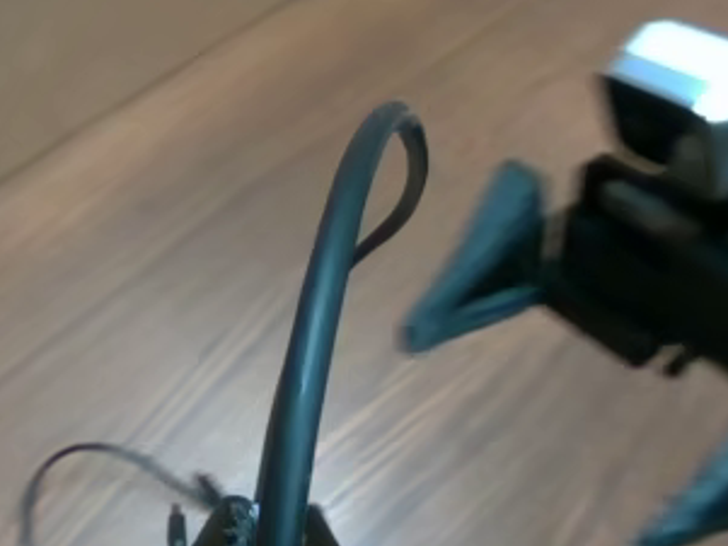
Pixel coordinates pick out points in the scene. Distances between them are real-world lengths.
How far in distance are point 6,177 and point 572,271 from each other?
1.856 feet

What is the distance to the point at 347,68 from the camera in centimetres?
80.7

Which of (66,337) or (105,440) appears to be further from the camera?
(66,337)

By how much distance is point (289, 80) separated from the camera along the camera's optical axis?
0.792 m

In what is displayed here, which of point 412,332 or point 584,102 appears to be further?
point 584,102

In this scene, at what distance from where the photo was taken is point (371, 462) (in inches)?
23.64

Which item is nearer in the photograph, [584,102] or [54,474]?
[54,474]

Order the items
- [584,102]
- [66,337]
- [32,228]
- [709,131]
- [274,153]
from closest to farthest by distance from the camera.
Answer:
1. [709,131]
2. [66,337]
3. [32,228]
4. [274,153]
5. [584,102]

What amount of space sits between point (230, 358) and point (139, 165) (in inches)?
8.61

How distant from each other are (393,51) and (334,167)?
0.169m

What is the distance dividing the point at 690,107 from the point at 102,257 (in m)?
0.542

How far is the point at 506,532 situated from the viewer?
58.6cm

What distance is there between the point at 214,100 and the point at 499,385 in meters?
0.387

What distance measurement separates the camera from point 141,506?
56.4 centimetres

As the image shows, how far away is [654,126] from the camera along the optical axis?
0.821 ft

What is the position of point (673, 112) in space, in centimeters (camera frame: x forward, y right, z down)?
(23.6, 8.8, -4.7)

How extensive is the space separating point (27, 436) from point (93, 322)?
0.105m

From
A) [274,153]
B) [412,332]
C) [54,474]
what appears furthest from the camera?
[274,153]

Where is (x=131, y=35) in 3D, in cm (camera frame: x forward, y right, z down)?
(70.6, -21.6, -22.1)

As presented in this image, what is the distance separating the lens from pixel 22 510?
55.1 centimetres

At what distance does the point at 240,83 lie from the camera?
784 millimetres

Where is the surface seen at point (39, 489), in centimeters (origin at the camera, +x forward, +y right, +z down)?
(56.1, -24.0, 16.0)

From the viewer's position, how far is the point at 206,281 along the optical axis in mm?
665
